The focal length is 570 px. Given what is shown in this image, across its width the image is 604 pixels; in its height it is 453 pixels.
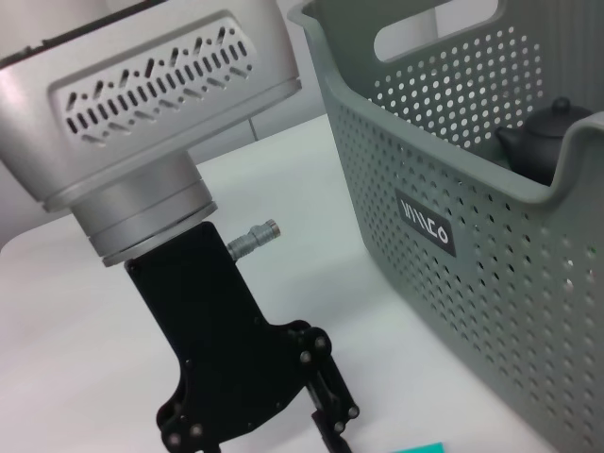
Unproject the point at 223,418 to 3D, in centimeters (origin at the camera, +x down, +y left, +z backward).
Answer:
(8.3, 3.7, -25.4)

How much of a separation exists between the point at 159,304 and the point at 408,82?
0.290 m

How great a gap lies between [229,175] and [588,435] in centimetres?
48.5

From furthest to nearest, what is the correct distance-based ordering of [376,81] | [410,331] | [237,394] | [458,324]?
[376,81] > [410,331] > [458,324] > [237,394]

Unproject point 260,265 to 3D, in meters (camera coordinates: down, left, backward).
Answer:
(0.030, 0.040, -0.489)

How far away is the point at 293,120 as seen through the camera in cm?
75.0

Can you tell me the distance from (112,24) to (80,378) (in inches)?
12.42

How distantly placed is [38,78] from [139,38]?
3.6 cm

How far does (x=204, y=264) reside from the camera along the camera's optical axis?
9.53 inches

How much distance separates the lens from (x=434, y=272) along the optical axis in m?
0.314

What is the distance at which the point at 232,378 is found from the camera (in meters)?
0.252

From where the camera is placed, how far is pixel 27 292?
563mm

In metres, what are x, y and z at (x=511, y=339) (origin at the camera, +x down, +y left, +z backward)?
(0.050, -0.094, -0.266)

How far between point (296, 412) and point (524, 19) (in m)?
0.348

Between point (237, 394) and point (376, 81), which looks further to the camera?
point (376, 81)

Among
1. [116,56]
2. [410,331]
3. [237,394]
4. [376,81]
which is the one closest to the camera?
[116,56]

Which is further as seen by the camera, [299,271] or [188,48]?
[299,271]

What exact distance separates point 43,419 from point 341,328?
0.718 ft

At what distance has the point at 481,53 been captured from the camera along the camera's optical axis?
1.505 feet

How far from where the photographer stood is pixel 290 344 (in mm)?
263

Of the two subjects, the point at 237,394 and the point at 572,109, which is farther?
the point at 572,109

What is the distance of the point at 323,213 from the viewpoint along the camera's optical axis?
53.1 centimetres

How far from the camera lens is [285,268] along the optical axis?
18.71 inches
